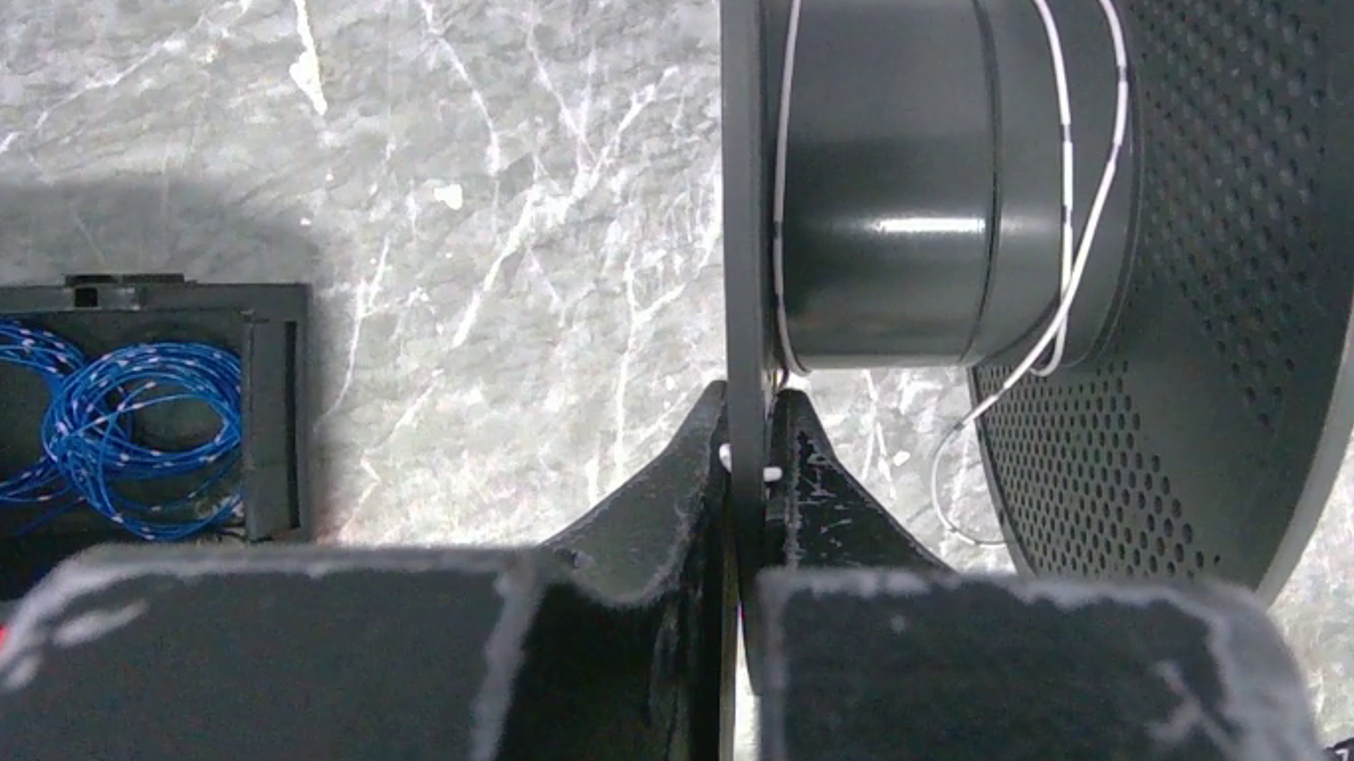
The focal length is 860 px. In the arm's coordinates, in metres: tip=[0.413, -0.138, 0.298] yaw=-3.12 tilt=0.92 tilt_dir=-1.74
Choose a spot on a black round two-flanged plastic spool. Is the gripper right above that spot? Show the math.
Black round two-flanged plastic spool: at (1162, 452)
Going straight down, the gripper lands at: (648, 338)
Offset right in the picture ≈ 0.057 m
Offset up in the picture ≈ -0.006 m
Picture right, in the arm's axes = (cos(yaw), sin(yaw)) = (cos(-3.12), sin(-3.12)) = (-1.000, -0.022)
Picture up, in the arm's axes = (-sin(yaw), cos(yaw)) = (0.022, -1.000)
Move = offset right × picture right + offset up × picture up = 0.057 × (-1.000, -0.022) + (-0.006) × (0.022, -1.000) = (-0.057, 0.005) m
New position = tip + move = (0.413, -0.138) + (-0.057, 0.005) = (0.356, -0.133) m
Length of the move = √((-0.057)² + 0.005²) = 0.057 m
Lined up (within 0.02 m)? 0.057 ≥ 0.02, so no
